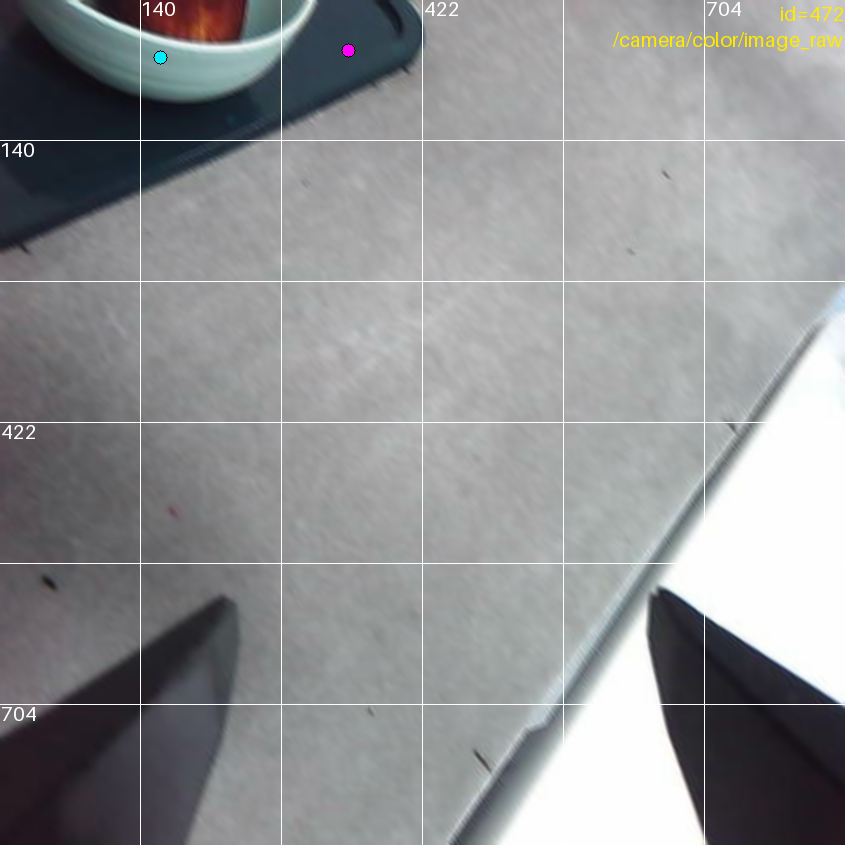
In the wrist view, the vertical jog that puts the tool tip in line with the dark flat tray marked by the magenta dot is 10 centimetres up.
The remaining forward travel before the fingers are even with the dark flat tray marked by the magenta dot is 33 centimetres.
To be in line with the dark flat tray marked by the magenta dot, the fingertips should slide 5 centimetres to the left.
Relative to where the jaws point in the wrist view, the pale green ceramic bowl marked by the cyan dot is 9 centimetres up.
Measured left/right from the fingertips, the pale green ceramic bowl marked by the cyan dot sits 10 centimetres to the left.
